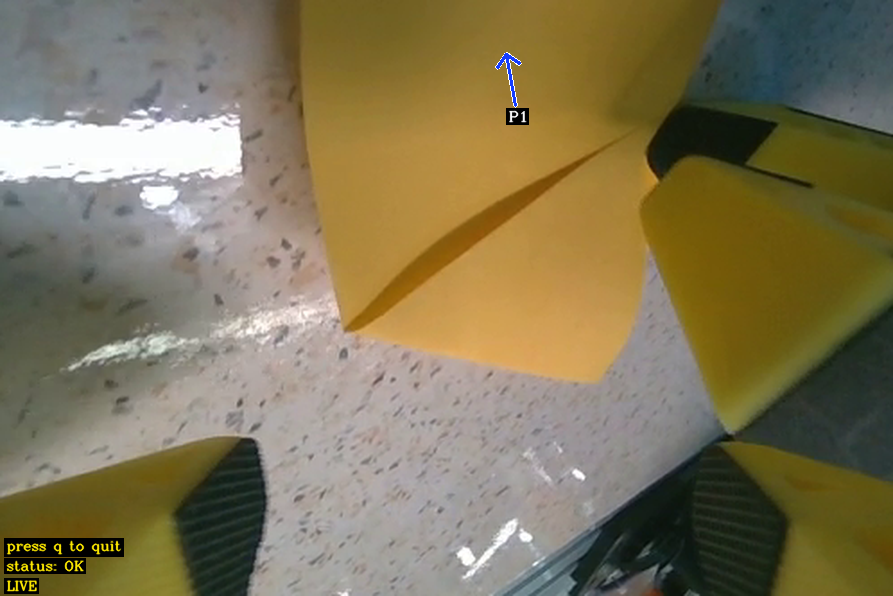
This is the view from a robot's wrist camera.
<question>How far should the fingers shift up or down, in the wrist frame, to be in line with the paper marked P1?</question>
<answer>up 4.7 centimeters</answer>
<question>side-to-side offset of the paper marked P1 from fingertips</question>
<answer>right 0.4 centimeters</answer>
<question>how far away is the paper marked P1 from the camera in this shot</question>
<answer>10.3 centimeters</answer>
